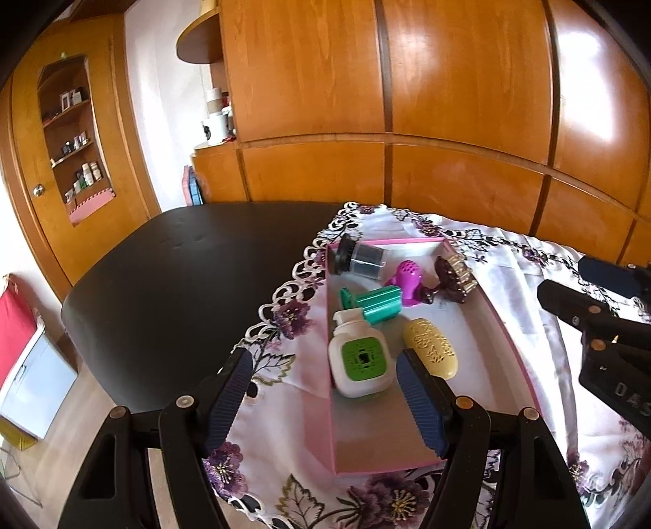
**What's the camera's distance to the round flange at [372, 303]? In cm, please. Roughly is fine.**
26 centimeters

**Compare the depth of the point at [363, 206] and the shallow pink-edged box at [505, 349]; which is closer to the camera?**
the shallow pink-edged box at [505, 349]

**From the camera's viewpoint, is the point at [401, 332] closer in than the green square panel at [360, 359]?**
nope

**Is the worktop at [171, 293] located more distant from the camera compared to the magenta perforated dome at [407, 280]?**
yep

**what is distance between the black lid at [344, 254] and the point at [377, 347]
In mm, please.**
147 millimeters

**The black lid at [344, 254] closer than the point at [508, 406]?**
nope

